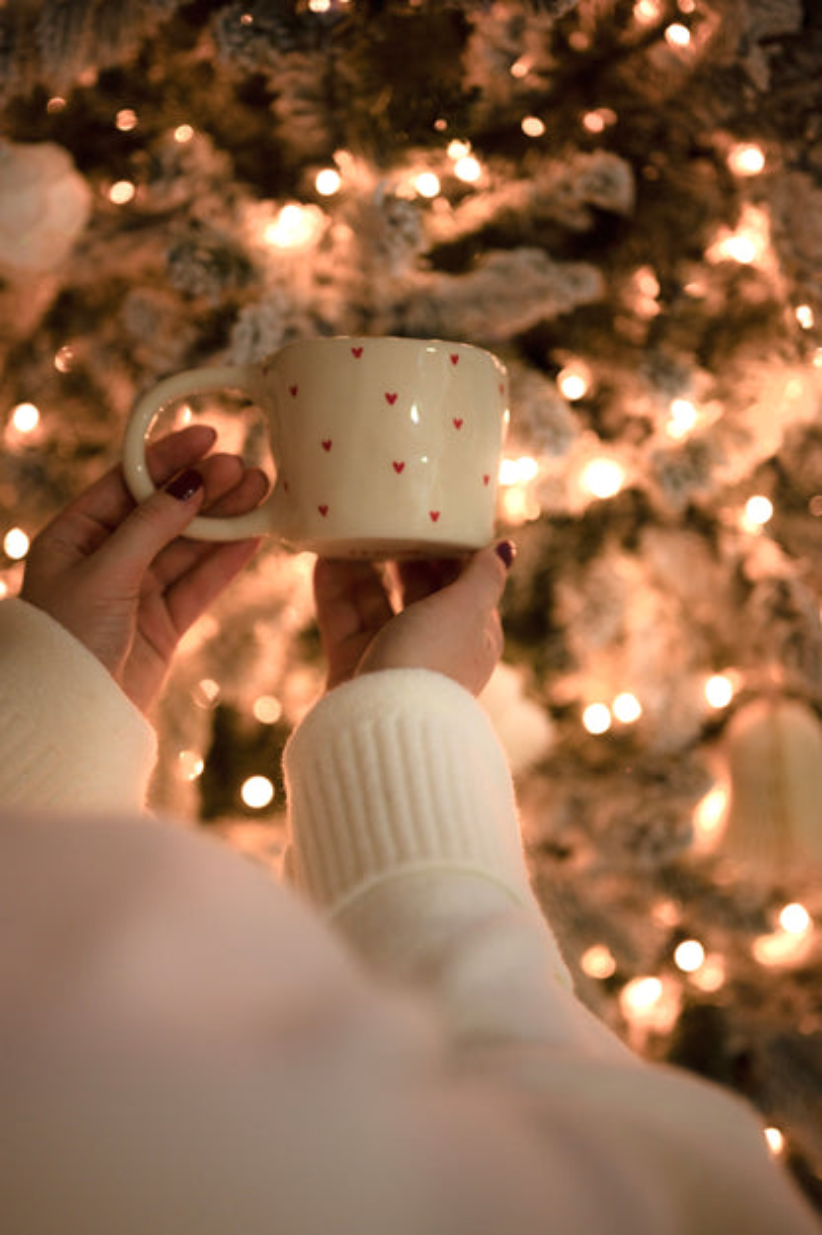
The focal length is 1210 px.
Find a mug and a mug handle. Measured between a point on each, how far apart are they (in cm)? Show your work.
Mug: at (360, 445), depth ≈ 41.8 cm
Mug handle: at (141, 435), depth ≈ 46.3 cm
Gap in the image plane ≈ 8.6 cm
Depth gap = 46.3 − 41.8 = 4.5 cm
Straight-line distance = √(gap in the image plane² + depth gap²) = √(8.6² + 4.5²) = 9.7 cm
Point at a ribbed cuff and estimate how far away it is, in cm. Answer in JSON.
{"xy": [400, 789], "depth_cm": 36.3}
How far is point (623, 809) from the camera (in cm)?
64.1
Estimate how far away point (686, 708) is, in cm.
63.5
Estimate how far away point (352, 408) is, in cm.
41.7
